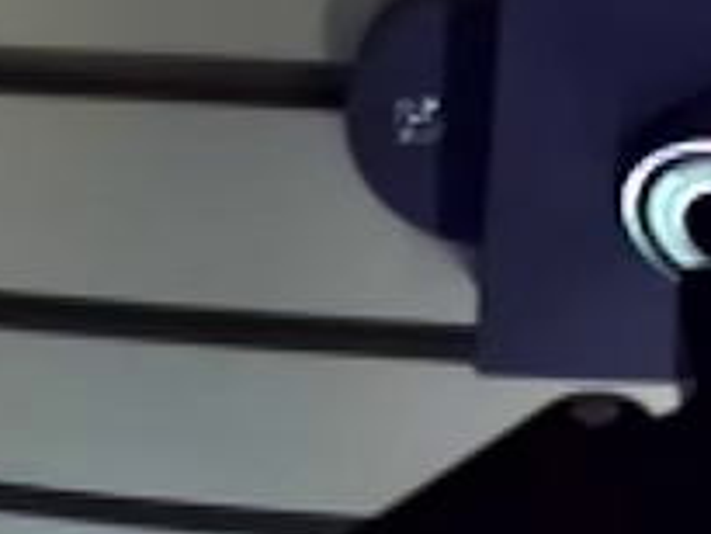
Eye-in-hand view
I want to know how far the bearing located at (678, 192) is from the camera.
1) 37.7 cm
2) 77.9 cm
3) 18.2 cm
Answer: 3
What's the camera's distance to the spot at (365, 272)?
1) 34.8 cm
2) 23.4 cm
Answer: 2
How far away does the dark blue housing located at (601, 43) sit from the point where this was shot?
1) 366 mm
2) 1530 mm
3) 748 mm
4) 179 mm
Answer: 4
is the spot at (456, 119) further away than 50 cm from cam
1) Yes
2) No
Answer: 2
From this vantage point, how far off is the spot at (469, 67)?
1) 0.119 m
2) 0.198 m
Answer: 2
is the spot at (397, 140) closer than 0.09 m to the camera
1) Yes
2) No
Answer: 2
